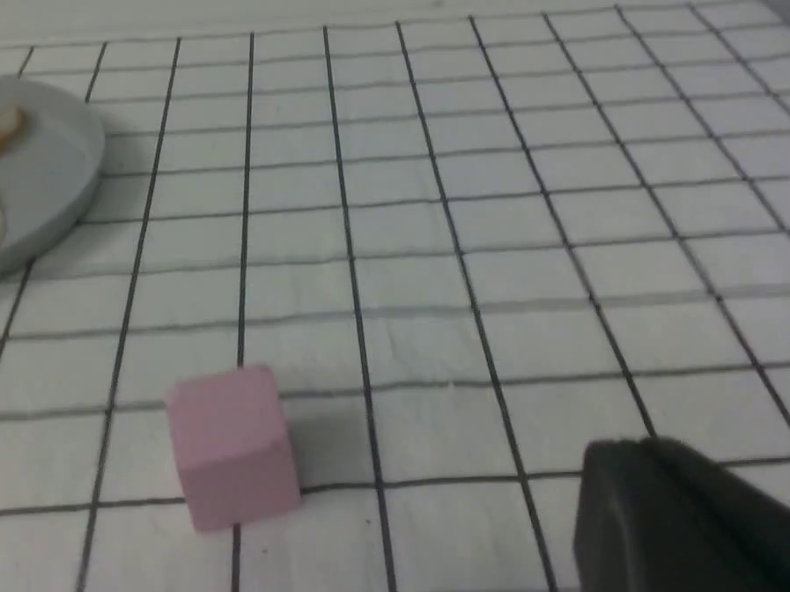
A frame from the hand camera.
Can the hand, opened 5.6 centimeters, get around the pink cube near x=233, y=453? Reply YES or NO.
YES.

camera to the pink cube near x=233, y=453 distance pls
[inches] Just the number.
9.3

